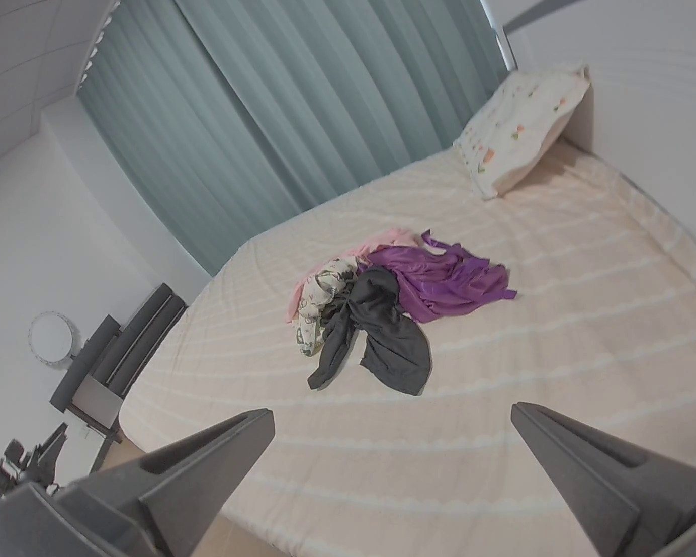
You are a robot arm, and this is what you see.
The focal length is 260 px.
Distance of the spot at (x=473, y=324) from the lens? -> Estimated at 0.39 meters.
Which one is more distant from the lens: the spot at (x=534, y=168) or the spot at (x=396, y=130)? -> That's the spot at (x=396, y=130).
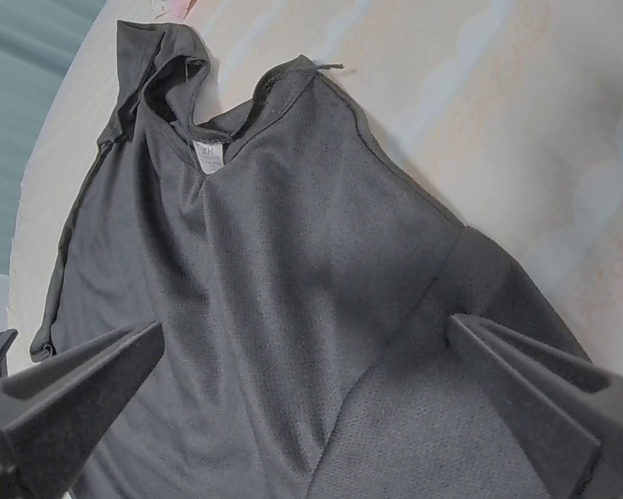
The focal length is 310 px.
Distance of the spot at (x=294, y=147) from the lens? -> Estimated at 0.16 meters.
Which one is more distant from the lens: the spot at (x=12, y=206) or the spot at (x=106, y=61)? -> That's the spot at (x=12, y=206).
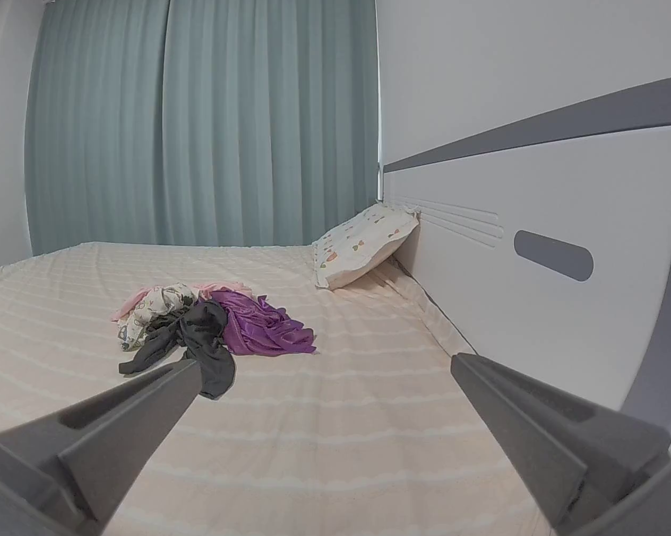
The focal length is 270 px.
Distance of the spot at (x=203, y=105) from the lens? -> Estimated at 1.58 meters.
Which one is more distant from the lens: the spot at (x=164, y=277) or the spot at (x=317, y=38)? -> That's the spot at (x=317, y=38).
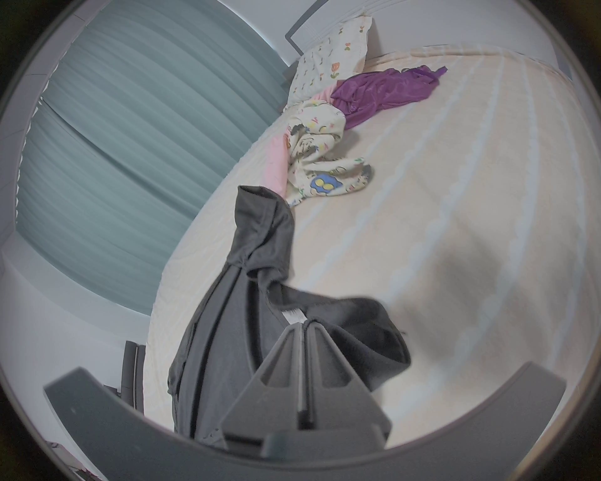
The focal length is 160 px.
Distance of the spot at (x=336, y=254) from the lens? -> Estimated at 0.19 meters.
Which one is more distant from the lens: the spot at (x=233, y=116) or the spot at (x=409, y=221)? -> That's the spot at (x=233, y=116).
